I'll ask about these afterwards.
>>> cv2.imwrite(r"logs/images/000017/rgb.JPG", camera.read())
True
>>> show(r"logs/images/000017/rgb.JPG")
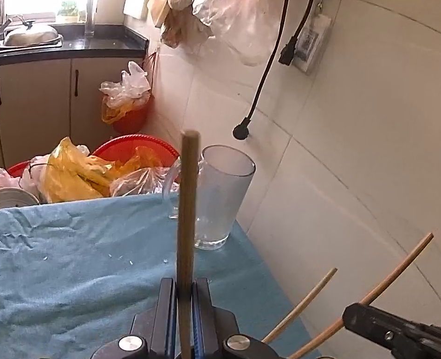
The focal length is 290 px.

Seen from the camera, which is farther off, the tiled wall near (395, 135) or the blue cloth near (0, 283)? tiled wall
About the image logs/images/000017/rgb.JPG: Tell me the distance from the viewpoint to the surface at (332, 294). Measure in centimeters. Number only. 47.1
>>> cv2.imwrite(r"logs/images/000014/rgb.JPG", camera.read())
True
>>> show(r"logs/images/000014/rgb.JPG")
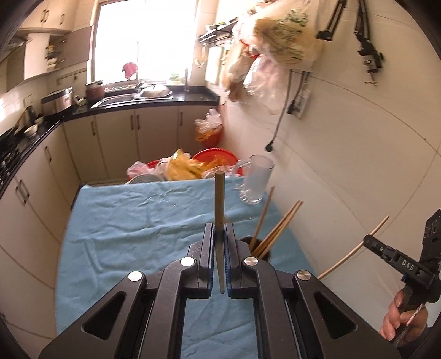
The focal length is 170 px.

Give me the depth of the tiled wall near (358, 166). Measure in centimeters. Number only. 34.7
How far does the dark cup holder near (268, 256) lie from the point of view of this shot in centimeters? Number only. 31.8
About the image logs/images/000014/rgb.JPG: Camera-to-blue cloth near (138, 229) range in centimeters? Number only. 42.0
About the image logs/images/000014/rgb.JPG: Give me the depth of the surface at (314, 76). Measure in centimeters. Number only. 42.3
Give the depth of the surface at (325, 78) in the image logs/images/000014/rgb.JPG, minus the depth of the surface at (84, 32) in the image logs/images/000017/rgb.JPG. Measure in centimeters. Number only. -95.7
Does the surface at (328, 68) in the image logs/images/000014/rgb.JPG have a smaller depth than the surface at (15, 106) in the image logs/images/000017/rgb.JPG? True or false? true
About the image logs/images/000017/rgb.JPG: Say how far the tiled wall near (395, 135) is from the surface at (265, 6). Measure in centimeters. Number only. 34.6
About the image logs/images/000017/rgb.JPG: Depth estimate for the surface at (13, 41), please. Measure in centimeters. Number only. 95.8
